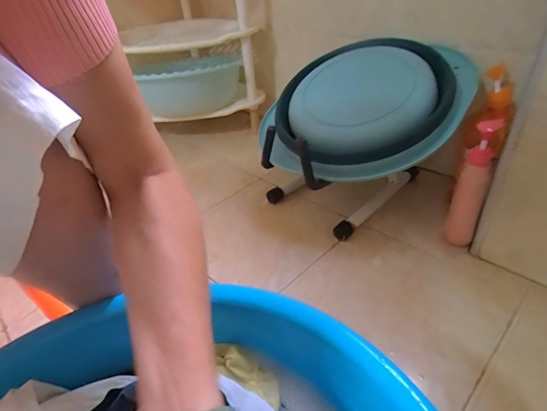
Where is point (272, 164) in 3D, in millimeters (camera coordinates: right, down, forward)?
(-1, -80, 691)

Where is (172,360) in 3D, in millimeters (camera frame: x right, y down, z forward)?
(-71, 109, 246)

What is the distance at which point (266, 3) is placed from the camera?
101.5 cm

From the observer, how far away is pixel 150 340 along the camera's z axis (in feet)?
0.826

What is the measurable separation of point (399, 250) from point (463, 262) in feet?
0.355

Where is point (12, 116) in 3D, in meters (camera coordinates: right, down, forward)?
(-0.135, -0.046, 0.182)

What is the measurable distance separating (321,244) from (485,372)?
1.107ft

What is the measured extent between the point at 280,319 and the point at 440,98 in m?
0.507

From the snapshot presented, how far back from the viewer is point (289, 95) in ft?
2.388

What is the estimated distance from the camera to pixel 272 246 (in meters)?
0.725

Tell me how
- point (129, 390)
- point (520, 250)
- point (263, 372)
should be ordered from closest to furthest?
point (129, 390) < point (263, 372) < point (520, 250)

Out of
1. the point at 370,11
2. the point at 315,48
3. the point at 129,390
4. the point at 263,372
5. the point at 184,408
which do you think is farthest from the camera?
the point at 315,48

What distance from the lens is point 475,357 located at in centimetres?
46.5

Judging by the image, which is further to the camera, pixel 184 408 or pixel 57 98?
pixel 184 408

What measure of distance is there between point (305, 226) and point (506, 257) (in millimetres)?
371

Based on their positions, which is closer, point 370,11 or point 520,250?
point 520,250

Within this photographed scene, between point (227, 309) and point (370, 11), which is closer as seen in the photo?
point (227, 309)

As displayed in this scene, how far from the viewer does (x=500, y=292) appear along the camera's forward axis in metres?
0.554

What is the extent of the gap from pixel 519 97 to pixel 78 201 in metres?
0.704

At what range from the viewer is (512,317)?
514 millimetres

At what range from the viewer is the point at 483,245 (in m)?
0.620

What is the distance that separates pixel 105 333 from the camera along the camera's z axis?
0.388 meters

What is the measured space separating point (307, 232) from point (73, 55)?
1.955 ft
